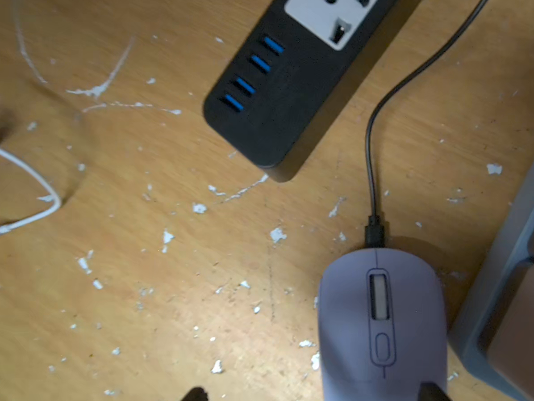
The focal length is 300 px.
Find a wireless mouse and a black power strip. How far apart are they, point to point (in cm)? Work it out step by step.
Wireless mouse: at (382, 312), depth: about 13.0 cm
Black power strip: at (298, 68), depth: about 13.8 cm
Difference in the image plane: about 10.9 cm
Depth difference = 13.8 - 13.0 = 0.8 cm
Straight-line distance = sqrt(difference in the image plane^2 + depth difference^2) = sqrt(10.9^2 + 0.8^2) = 10.9 cm
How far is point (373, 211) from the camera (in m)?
0.158
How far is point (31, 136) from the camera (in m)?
0.195
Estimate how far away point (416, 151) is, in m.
0.159
